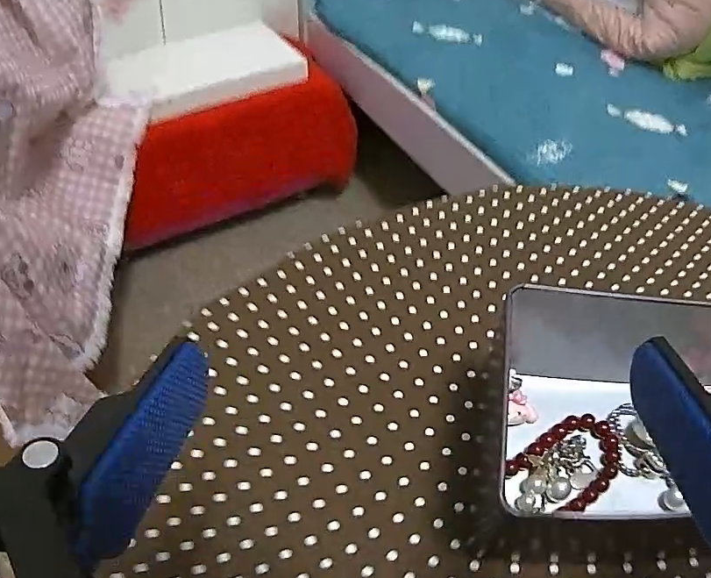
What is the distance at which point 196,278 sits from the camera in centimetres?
121.4

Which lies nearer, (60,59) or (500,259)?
(500,259)

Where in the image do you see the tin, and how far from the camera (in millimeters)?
(647, 304), 199 millimeters

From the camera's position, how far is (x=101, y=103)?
0.985 m

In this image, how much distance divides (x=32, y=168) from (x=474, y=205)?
2.788ft

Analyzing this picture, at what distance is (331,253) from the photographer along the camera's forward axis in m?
0.311

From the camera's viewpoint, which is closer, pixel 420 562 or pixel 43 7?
pixel 420 562

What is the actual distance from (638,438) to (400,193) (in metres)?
1.225

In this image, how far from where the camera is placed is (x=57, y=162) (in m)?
0.925

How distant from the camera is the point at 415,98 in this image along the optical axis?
1.000m

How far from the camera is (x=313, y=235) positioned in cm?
130.8

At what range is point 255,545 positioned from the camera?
0.666 feet

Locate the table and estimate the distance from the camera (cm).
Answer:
(349, 329), 27.5 cm

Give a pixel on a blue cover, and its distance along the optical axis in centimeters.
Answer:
[594, 92], 97.7 centimeters

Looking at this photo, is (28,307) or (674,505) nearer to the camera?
(674,505)

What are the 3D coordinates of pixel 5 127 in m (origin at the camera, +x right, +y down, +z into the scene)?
(-0.531, -0.208, 0.654)

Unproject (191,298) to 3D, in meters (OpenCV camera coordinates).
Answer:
(-0.370, 0.031, 1.180)

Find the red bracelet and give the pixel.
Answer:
[551, 438]

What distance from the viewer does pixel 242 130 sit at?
1.108 metres

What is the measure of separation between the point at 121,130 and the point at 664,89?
46.31 inches

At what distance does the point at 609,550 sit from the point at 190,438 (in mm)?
182

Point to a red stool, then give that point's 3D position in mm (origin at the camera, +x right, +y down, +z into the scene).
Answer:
[235, 145], at (-267, -305, 1126)
